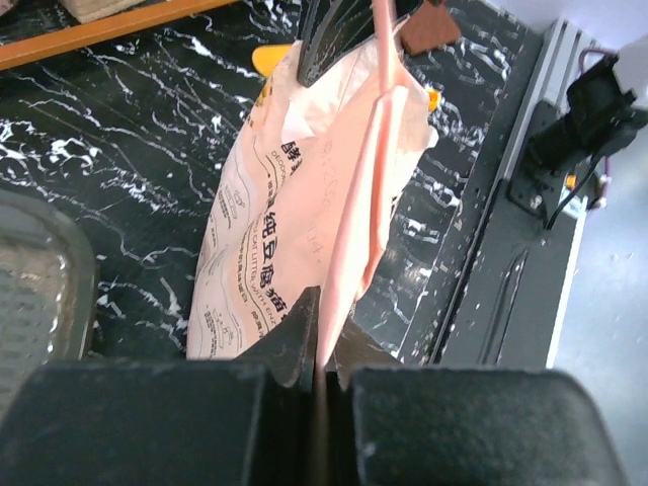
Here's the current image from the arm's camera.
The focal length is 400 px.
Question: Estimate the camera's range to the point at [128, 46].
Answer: The camera is 42.9 centimeters from the point at [128, 46].

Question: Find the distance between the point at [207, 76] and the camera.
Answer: That's 44.4 centimeters.

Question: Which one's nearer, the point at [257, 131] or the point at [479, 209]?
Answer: Closer: the point at [257, 131]

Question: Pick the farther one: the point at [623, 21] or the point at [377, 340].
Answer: The point at [623, 21] is further away.

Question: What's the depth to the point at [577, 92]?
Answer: 45.0 centimeters.

